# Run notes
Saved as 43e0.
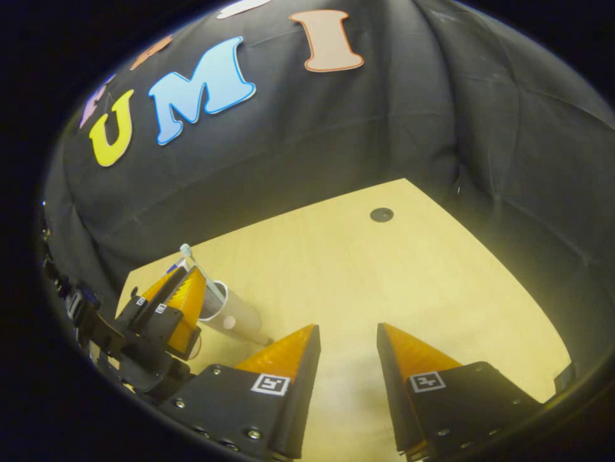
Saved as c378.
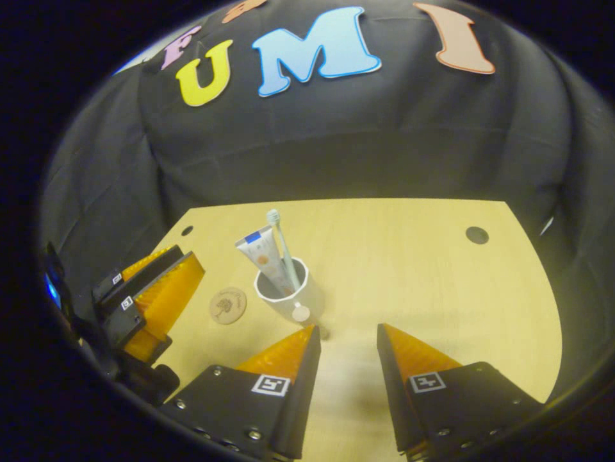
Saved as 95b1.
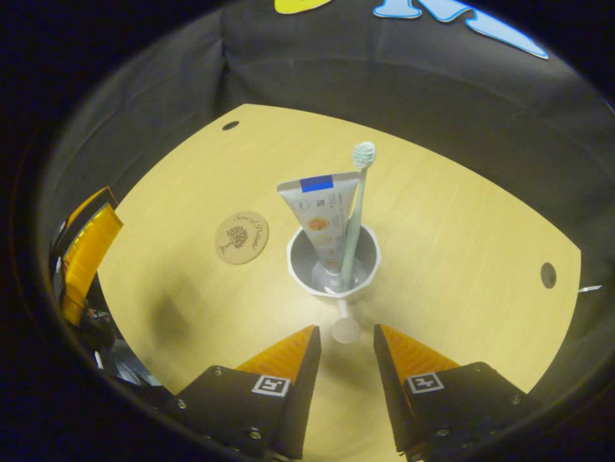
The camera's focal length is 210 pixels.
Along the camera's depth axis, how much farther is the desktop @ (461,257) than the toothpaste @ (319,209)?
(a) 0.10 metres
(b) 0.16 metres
(a)
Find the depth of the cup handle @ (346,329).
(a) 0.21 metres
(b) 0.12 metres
(b)
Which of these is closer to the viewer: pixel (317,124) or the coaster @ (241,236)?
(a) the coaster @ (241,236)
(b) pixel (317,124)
(a)
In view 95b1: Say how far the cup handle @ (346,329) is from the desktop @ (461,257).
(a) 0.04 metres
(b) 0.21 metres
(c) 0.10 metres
(b)
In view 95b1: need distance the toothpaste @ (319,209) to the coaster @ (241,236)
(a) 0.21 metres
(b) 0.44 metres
(a)
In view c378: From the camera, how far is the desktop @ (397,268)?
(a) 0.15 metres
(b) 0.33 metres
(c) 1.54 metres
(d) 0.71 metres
(b)
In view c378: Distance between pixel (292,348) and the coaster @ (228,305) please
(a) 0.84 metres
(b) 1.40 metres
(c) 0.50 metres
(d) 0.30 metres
(d)
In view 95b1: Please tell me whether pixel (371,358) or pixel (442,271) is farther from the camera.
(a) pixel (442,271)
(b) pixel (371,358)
(a)
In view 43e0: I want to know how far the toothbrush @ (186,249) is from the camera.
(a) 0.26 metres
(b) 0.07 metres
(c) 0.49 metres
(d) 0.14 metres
(a)
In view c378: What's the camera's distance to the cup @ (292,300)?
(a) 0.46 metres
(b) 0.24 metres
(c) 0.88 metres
(b)
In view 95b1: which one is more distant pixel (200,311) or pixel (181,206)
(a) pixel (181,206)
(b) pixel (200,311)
(a)
